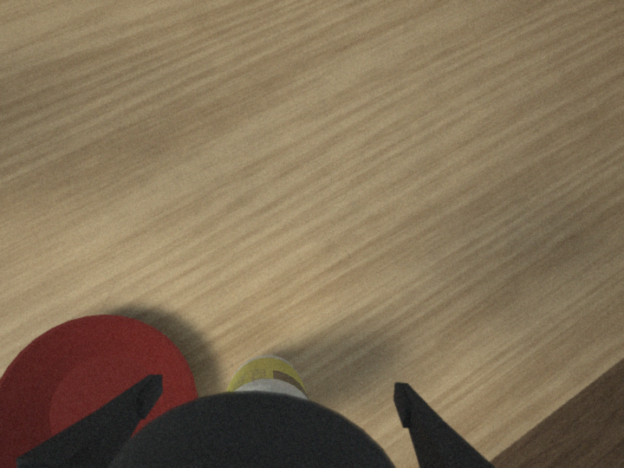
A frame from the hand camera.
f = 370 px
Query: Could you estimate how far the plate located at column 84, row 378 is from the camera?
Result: 29.8 centimetres.
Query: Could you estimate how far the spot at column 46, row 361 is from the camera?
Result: 28.9 centimetres.
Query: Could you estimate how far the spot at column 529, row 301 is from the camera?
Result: 35.9 centimetres.
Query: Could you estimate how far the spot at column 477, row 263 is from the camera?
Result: 35.9 centimetres.
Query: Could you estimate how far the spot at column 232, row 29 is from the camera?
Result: 36.8 centimetres.
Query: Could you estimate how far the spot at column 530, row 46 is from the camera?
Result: 40.7 centimetres.
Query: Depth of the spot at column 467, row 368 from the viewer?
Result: 34.1 centimetres.
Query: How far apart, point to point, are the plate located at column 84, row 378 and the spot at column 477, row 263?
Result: 35.8 centimetres.
